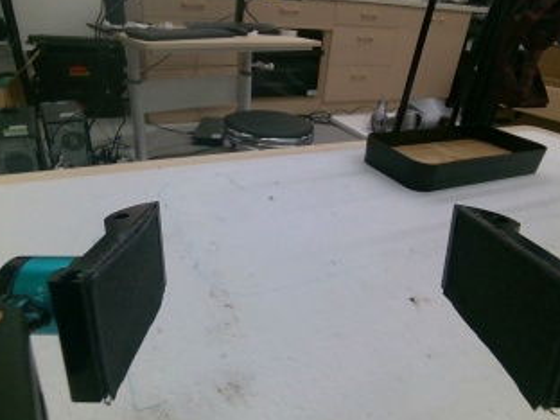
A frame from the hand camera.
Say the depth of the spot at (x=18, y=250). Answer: 10.3 inches.
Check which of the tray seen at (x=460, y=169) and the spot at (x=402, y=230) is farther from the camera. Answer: The tray seen at (x=460, y=169).
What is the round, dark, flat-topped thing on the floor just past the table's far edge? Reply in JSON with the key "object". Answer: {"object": "stool"}
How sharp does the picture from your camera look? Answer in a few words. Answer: Slightly soft and grainy
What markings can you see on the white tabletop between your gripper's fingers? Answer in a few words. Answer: Dark smudges and specks
